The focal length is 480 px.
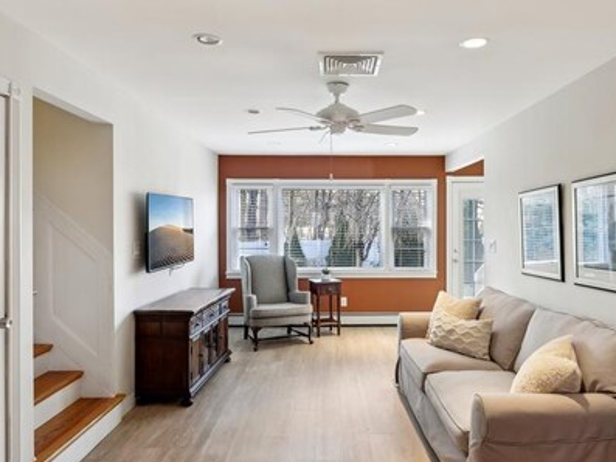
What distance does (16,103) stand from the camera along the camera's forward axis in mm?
2542

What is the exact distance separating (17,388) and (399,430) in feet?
7.93

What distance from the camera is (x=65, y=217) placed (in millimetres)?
3607

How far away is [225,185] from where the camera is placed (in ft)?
23.2

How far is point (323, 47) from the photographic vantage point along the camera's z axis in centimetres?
276

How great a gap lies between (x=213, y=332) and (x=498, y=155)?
132 inches

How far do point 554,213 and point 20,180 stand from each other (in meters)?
3.46

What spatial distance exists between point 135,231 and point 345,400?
2250 millimetres

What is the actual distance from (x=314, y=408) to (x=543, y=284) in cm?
211

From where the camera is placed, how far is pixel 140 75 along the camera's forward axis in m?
3.37

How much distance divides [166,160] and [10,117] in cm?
232

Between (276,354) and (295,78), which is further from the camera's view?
(276,354)

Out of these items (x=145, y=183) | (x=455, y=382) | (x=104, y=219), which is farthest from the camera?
(x=145, y=183)

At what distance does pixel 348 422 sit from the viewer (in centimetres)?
360

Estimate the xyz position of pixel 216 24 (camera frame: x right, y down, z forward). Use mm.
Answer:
(-462, -1056, 2477)

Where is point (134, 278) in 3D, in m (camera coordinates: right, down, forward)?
(-1.40, 0.39, 3.99)

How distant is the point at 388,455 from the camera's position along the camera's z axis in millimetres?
3074

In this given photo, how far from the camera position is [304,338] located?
20.6 feet

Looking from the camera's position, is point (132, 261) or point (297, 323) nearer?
point (132, 261)

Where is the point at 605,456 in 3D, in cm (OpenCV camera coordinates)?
(143, 108, 221)

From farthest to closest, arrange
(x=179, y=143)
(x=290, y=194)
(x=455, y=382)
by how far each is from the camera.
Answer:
(x=290, y=194), (x=179, y=143), (x=455, y=382)

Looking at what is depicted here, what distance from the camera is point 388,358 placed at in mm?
5307

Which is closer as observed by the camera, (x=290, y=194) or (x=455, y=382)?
(x=455, y=382)
